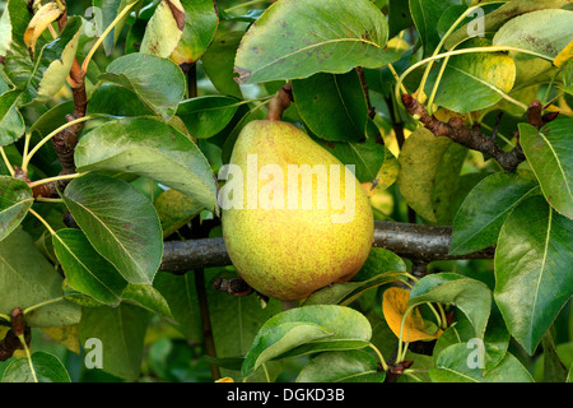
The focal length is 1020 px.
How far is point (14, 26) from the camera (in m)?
0.51
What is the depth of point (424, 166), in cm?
60.2
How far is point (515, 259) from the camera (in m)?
0.49
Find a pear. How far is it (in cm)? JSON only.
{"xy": [292, 213], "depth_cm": 49.3}
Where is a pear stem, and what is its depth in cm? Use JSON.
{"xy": [280, 102], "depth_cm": 55.4}
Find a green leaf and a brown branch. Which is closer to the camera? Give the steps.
Green leaf: at (149, 156), depth ≈ 45.8 cm
Brown branch: at (383, 236), depth ≈ 58.8 cm
Comparison: 45.8 < 58.8
Closer: green leaf
